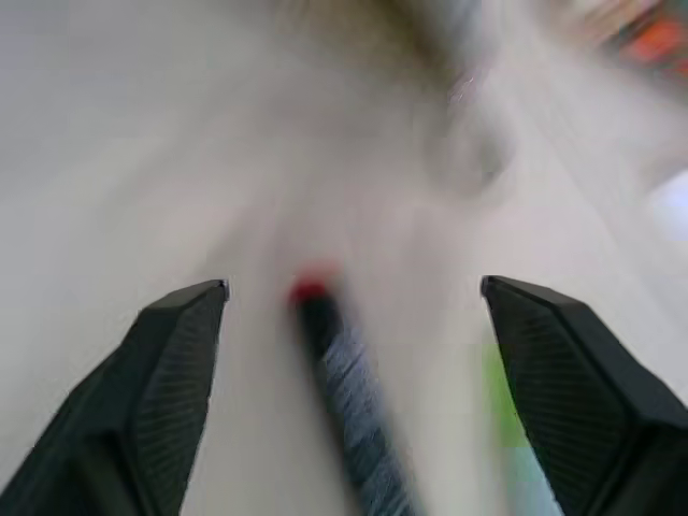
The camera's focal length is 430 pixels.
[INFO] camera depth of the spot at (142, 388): 2.4 inches
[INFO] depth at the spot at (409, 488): 5.3 inches
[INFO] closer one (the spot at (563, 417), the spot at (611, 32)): the spot at (563, 417)
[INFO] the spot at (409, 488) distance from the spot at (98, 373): 4.2 inches
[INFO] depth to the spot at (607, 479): 2.4 inches
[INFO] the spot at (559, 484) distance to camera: 2.8 inches
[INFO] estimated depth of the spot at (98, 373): 2.5 inches
